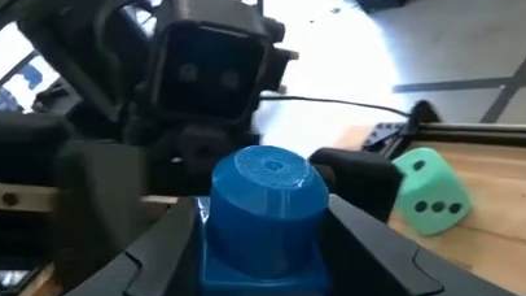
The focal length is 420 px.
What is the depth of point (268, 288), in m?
0.087
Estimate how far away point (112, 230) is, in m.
0.137
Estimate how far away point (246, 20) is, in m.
0.180
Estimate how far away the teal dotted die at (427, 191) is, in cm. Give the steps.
Real span ~ 10.8 cm
Endpoints: (404, 153), (449, 227)
Span in pixels = sqrt((449 - 404)**2 + (227 - 153)**2) = 87 px
Distance from the camera = focal length * real span / span in pixels = 420 * 10.8 / 87 = 52.1 cm
